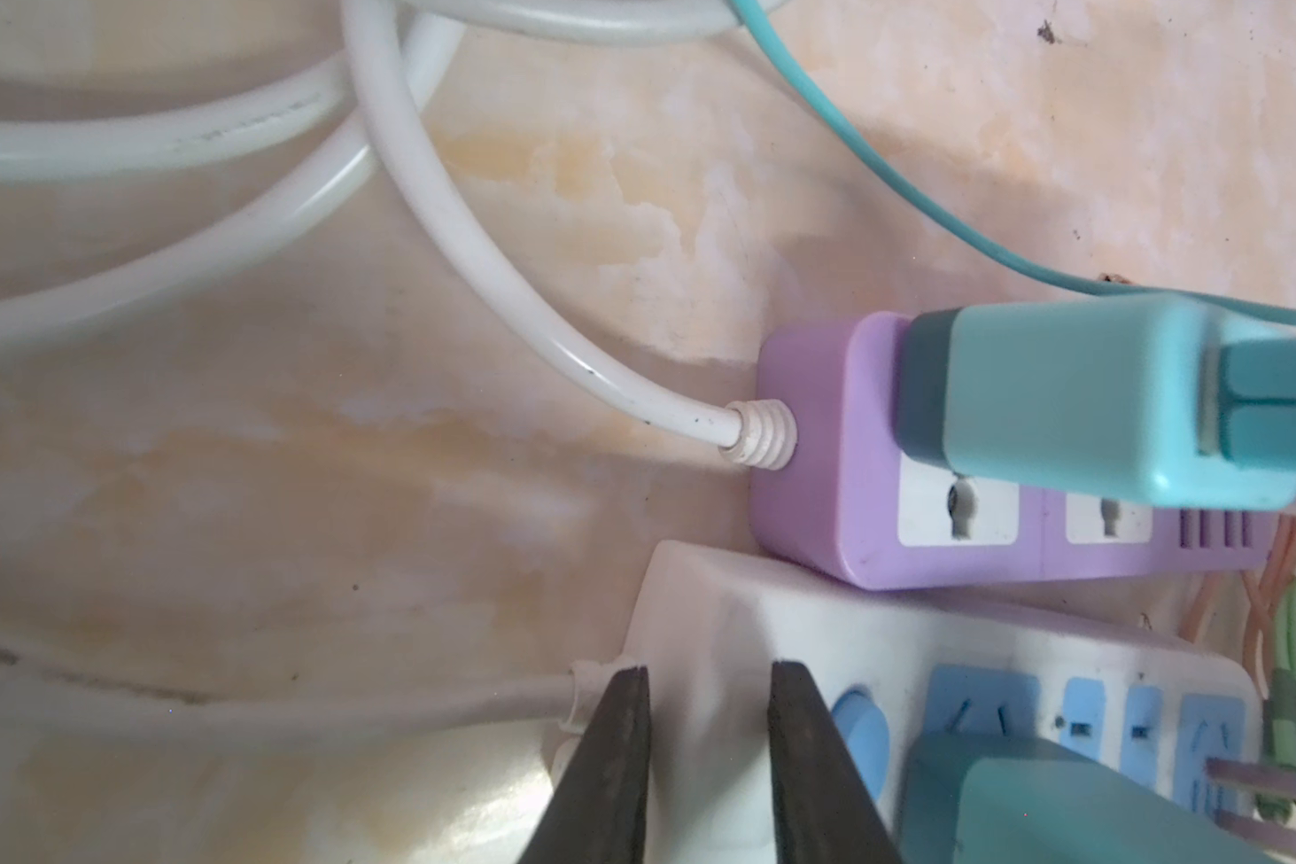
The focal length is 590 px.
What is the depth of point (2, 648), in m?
0.081
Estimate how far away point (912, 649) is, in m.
0.113
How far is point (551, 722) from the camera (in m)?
0.111
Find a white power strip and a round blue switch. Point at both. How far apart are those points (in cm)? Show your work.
White power strip: pixel (1136, 698), depth: about 14.5 cm
Round blue switch: pixel (858, 717), depth: about 10.4 cm
Offset across the image: about 8.0 cm
Depth offset = 14.5 - 10.4 = 4.1 cm
Distance = sqrt(offset across the image^2 + depth offset^2) = sqrt(8.0^2 + 4.1^2) = 9.0 cm
